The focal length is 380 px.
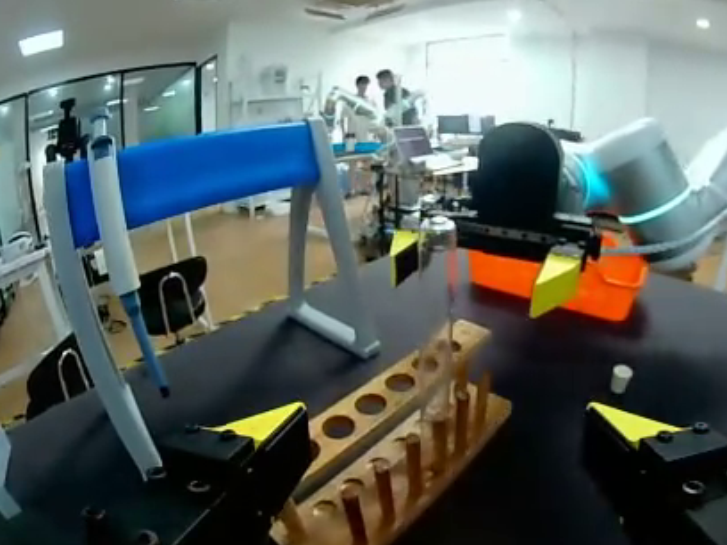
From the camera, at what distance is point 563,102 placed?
435.7 centimetres

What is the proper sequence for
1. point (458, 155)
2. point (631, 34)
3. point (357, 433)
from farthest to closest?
point (631, 34)
point (458, 155)
point (357, 433)

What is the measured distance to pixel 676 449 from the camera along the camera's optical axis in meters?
0.052

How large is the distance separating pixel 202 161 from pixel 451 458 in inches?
13.11

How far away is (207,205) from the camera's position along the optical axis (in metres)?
0.324

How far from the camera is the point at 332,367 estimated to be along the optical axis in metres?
0.433

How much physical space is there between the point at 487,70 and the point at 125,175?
19.708 ft

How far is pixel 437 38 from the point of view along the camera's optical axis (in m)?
5.229

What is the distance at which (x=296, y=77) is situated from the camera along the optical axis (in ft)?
15.062

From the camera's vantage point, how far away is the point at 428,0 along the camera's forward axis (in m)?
3.635

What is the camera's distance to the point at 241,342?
0.493 metres

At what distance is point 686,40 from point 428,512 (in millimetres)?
5578

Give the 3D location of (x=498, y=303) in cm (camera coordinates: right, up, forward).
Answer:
(20.1, -4.8, 54.2)

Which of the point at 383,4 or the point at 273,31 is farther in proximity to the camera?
the point at 273,31

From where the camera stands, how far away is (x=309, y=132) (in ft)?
1.281

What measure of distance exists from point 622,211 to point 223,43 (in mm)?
5086

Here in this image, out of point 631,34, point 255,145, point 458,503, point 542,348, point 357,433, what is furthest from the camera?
point 631,34

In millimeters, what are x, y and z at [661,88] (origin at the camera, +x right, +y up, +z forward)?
(3641, 2433, 3270)

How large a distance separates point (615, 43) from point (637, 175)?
5234mm

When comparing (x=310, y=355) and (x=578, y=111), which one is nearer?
(x=310, y=355)

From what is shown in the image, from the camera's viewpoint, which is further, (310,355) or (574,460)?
(310,355)

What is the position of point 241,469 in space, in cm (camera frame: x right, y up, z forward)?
(-3.3, -4.8, 8.3)

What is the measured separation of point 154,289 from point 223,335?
0.820m
